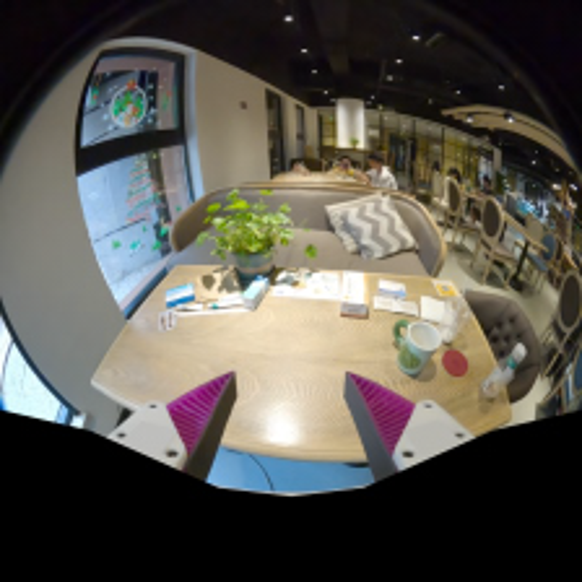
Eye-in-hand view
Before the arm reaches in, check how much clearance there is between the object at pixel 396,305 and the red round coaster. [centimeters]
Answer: 16.1 centimeters
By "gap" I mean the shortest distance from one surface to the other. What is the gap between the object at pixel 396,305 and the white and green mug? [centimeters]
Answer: 14.6 centimeters
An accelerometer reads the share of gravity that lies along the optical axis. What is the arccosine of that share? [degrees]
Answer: 53 deg
